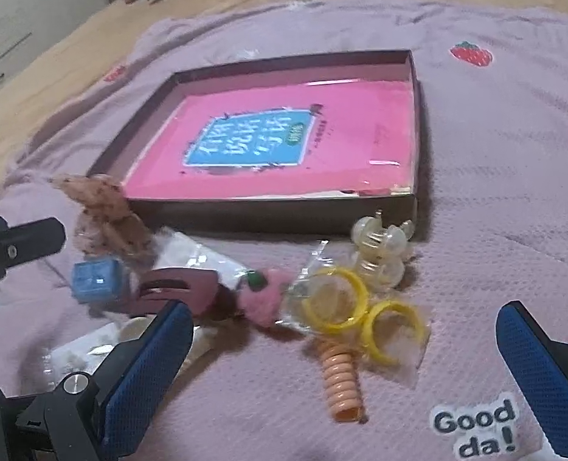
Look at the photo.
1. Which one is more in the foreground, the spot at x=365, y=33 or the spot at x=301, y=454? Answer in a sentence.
The spot at x=301, y=454 sits closer.
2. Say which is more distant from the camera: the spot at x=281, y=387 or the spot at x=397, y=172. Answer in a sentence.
The spot at x=397, y=172 is further away.
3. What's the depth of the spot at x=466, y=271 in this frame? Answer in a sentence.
The depth is 21.3 centimeters.
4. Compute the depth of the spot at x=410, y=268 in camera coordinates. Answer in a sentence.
It's 22.7 centimeters away.
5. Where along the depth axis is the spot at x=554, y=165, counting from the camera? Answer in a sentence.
The spot at x=554, y=165 sits about 24.2 centimeters away.
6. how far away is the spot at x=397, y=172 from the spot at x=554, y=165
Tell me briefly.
Just about 13.6 centimeters.
